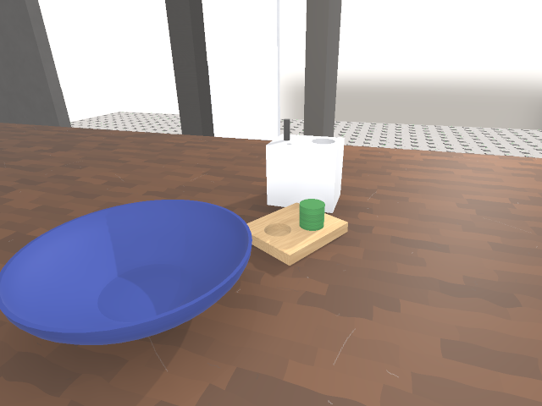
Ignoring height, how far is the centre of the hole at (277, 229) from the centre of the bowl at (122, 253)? 5 inches
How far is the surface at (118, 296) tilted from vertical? 90 degrees
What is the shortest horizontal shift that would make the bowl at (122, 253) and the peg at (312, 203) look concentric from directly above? 6 inches
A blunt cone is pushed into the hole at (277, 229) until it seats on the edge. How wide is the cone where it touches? 1 inch
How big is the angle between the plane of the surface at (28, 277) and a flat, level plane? 51 degrees
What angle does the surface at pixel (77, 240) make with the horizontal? 50 degrees
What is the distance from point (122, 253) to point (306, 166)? 7 inches
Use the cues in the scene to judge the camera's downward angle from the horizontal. 24 degrees
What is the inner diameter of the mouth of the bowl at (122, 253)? 6 inches
